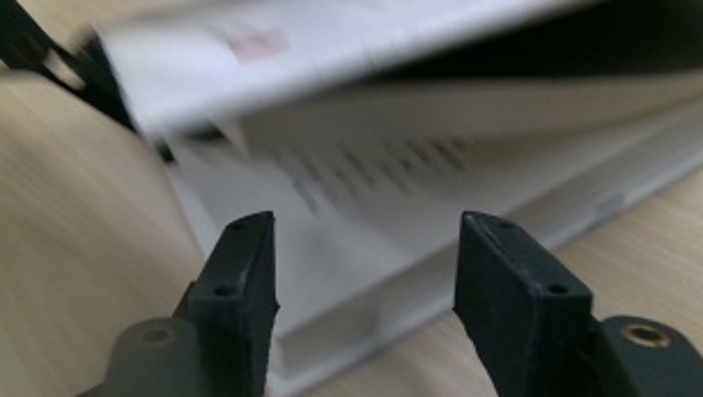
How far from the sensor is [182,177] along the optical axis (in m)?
0.179

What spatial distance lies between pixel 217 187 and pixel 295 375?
0.234 feet

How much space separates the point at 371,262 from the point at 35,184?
0.130 meters

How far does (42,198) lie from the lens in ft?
0.578

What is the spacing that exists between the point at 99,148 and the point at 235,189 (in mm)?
63

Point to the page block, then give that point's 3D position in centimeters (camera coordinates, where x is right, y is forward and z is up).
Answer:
[527,164], at (5.8, 16.9, 1.1)

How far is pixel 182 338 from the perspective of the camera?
0.063 m

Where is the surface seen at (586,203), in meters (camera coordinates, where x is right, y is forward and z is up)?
(0.078, 0.171, -0.002)

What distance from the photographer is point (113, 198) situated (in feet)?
0.576

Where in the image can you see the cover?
(389, 26)

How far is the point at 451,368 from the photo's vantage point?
0.455 ft

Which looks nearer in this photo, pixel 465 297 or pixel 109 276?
pixel 465 297

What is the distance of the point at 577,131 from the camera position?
173 mm

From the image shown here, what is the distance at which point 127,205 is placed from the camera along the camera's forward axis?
0.569ft

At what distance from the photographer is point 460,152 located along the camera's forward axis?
0.569ft

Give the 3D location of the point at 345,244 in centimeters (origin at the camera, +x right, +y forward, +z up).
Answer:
(-0.2, 15.4, -1.4)

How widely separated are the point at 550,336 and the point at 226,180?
127 millimetres

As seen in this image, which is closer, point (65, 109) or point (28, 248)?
point (28, 248)

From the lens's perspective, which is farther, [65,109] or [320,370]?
[65,109]
